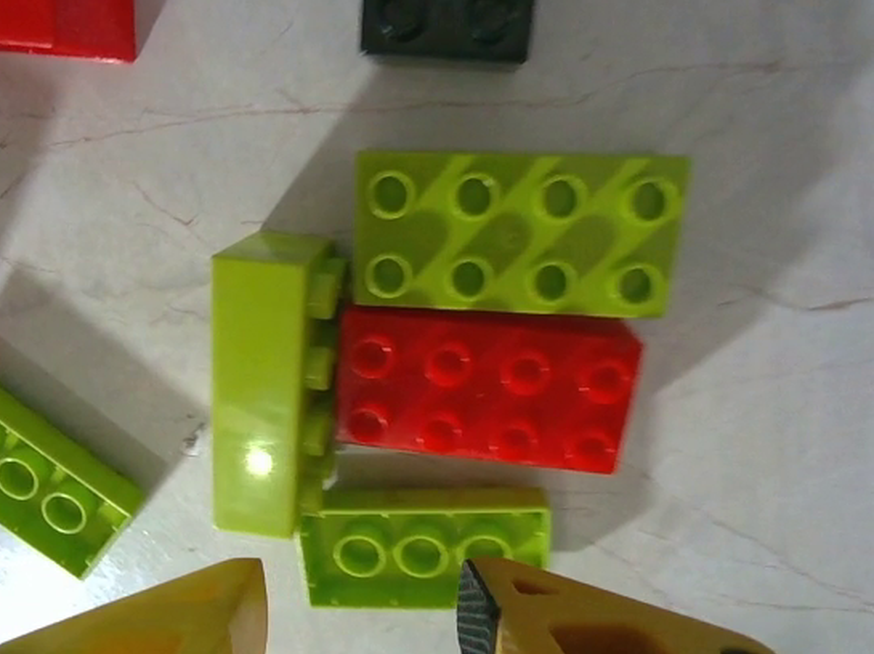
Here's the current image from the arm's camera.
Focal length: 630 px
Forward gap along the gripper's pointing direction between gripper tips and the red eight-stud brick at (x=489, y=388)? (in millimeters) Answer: 49 millimeters
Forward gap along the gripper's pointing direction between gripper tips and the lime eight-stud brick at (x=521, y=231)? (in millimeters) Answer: 53 millimeters
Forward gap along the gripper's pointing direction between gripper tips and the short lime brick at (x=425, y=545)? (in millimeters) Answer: 58 millimeters
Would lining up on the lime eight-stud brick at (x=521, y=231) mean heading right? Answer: yes
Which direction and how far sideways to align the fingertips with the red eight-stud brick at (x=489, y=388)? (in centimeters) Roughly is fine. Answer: right: 3 centimeters
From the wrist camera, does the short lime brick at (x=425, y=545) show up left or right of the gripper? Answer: right
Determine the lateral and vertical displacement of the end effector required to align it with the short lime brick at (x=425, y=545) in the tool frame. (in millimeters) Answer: right: 17 millimeters; down: 45 millimeters
